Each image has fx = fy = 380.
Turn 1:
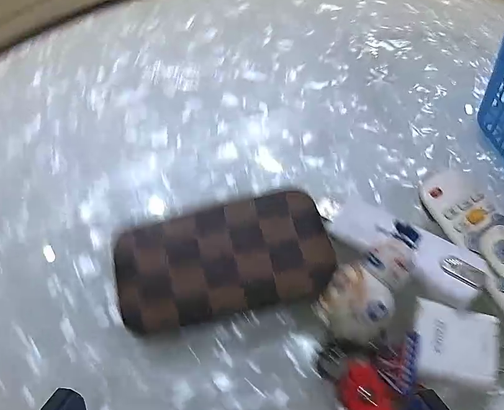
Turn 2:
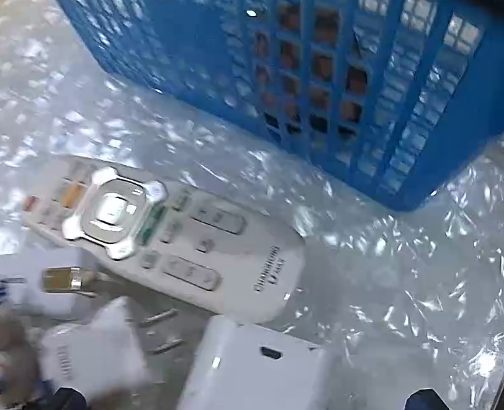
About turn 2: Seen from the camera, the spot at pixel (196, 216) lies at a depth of 16.7 cm.
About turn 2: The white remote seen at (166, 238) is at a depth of 16.3 cm.
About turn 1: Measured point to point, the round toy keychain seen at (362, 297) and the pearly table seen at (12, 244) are 24.3 cm apart.
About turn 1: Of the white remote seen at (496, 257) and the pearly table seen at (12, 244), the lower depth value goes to the white remote.
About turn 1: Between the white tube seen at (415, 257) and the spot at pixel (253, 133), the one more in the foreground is the white tube seen at (415, 257).
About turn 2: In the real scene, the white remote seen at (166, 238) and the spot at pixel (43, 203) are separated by 7.6 cm, point to point.
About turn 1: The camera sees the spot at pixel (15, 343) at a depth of 20.4 cm.
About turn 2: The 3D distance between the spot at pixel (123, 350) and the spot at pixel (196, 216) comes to 6.6 cm.
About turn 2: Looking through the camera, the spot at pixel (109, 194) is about 17.6 cm away.
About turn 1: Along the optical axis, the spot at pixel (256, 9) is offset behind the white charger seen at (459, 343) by 22.6 cm.
